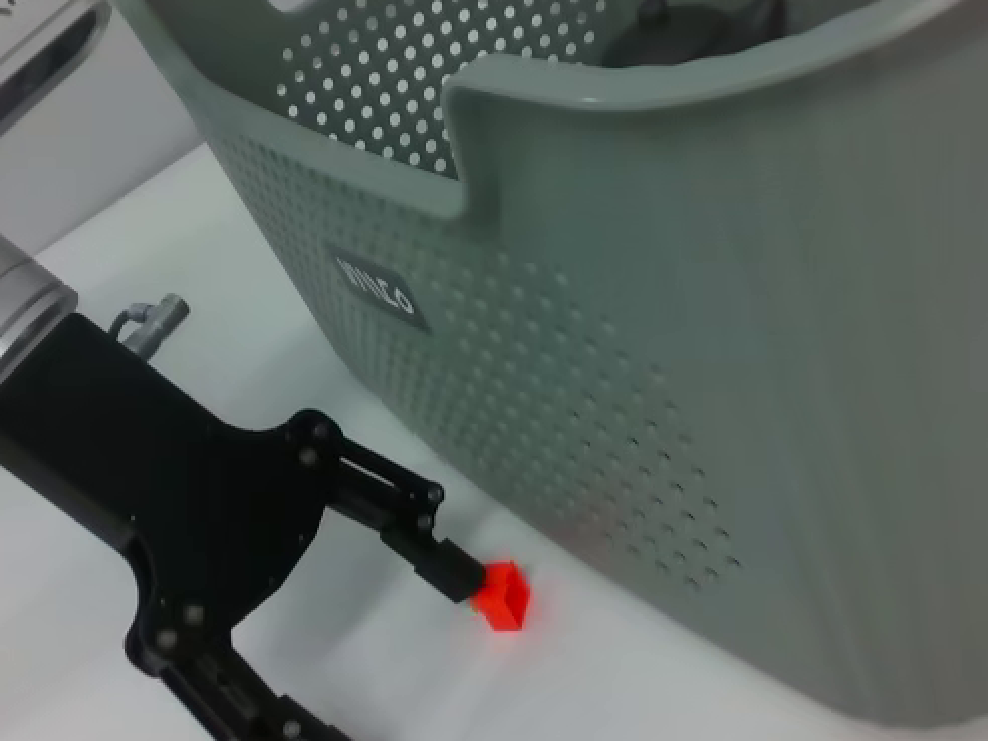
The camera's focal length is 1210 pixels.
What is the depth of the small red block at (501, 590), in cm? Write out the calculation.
Physical span: about 2.2 cm
Endpoints: (501, 561), (501, 631)
Span in pixels = 631 - 561 = 70 px
Depth = focal length * physical span / span in pixels = 1210 * 2.2 / 70 = 38.0 cm
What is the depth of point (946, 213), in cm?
19.4
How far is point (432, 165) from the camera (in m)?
0.539
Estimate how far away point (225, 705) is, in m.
0.314
